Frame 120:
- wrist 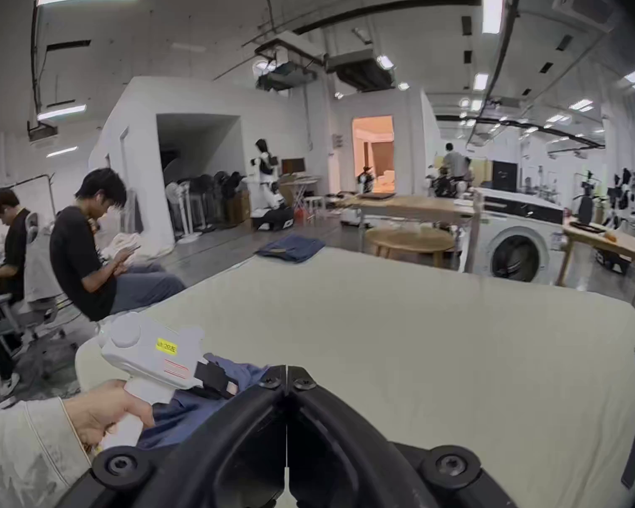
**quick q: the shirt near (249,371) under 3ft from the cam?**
Yep.

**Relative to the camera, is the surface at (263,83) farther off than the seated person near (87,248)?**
Yep.

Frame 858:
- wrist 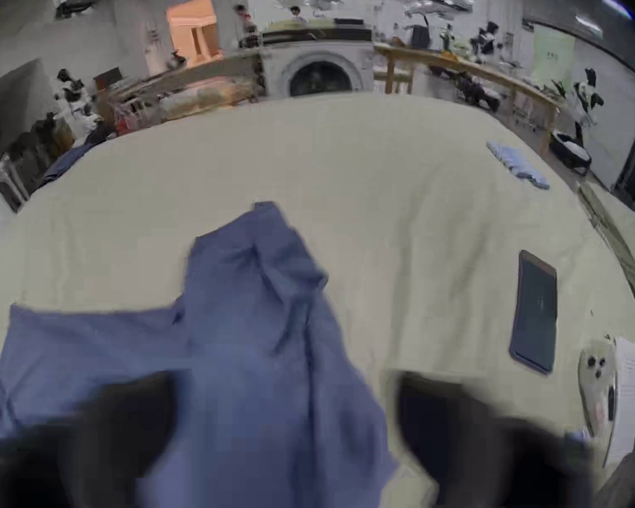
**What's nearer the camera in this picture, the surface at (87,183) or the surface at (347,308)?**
The surface at (347,308).

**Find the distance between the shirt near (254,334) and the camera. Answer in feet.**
About 0.7ft.

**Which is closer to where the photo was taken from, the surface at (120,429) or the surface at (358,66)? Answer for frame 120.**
The surface at (120,429).

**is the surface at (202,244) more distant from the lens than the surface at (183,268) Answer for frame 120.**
Yep.

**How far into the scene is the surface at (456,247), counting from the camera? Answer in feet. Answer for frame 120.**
About 5.4ft.

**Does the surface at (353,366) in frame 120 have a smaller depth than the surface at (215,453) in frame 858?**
Nope.

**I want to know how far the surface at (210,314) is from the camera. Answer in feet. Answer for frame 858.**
About 0.7ft.

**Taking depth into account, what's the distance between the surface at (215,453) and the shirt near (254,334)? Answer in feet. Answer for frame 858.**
About 0.4ft.

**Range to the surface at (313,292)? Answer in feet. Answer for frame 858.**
About 0.8ft.

